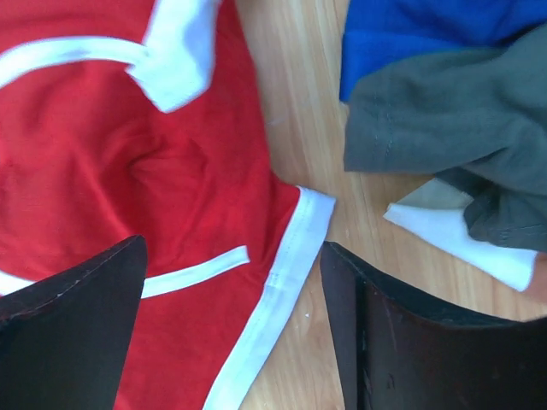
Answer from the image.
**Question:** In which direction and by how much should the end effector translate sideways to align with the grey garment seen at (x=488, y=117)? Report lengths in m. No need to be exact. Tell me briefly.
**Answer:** For the grey garment seen at (x=488, y=117): 0.09 meters to the right.

